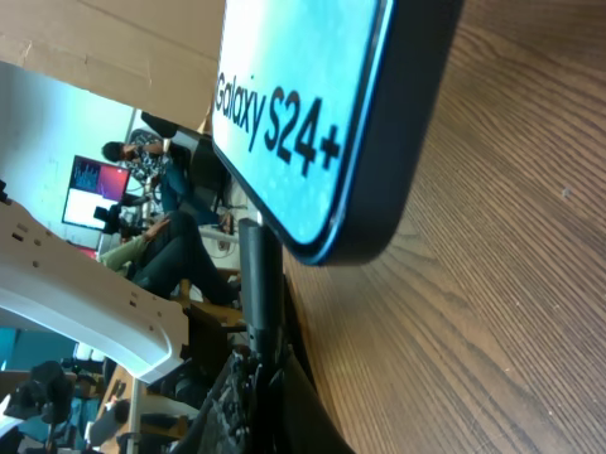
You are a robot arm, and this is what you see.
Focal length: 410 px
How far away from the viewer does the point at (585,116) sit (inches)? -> Around 10.4 in.
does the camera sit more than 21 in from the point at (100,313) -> No.
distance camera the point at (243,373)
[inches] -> I'd say 3.0 in.
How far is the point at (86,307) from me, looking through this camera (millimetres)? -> 314 mm or so.
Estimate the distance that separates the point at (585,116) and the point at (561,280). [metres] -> Around 0.103 m, point to point.
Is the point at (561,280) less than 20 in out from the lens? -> Yes.
